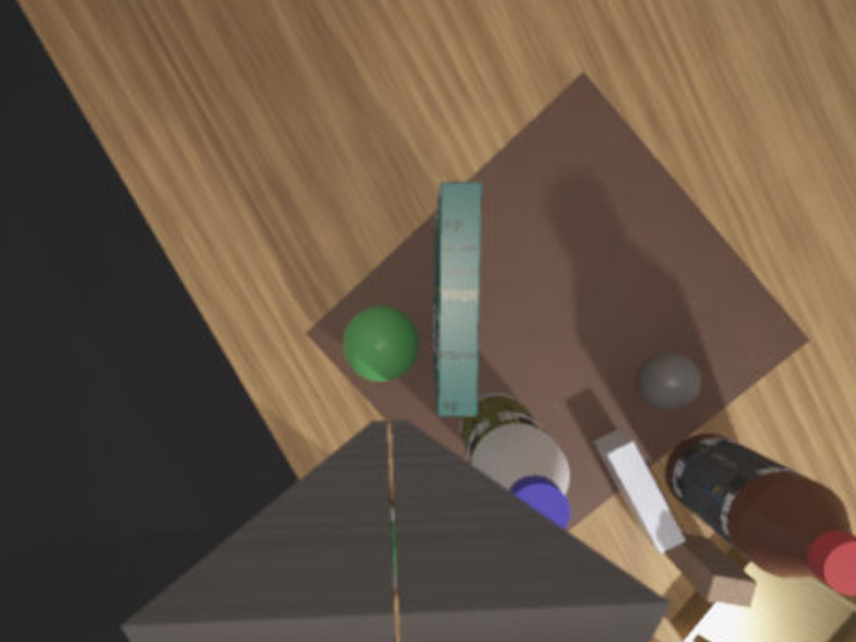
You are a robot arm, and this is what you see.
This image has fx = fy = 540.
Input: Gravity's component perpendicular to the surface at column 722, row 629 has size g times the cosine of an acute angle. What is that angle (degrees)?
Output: about 0°
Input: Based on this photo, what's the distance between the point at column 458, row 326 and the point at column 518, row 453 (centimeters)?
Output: about 8 cm
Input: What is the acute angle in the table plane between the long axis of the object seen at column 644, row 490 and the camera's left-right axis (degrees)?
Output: about 61°
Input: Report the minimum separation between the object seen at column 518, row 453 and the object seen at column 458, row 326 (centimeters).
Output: about 3 cm
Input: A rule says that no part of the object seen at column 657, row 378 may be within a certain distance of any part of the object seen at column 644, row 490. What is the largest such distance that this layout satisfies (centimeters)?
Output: about 3 cm
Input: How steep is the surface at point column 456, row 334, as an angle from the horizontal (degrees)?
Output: about 0°
